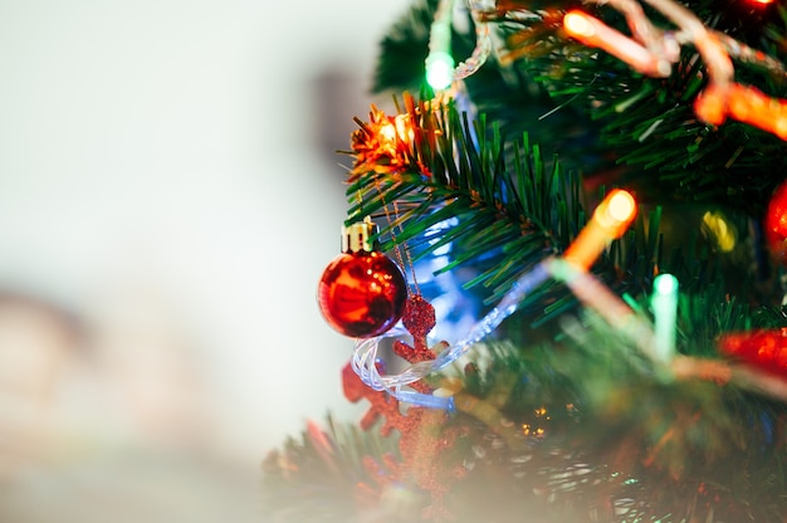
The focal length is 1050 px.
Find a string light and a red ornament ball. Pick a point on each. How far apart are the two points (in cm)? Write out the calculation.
String light: pixel (614, 43), depth: about 31.3 cm
Red ornament ball: pixel (362, 293), depth: about 32.1 cm
Offset in the image plane: about 10.6 cm
Depth offset = 32.1 - 31.3 = 0.8 cm
Distance = sqrt(offset in the image plane^2 + depth offset^2) = sqrt(10.6^2 + 0.8^2) = 10.6 cm
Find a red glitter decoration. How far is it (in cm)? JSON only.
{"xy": [412, 421], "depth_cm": 37.1}
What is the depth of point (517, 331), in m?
0.387
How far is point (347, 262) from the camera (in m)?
0.330
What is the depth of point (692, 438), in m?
0.319
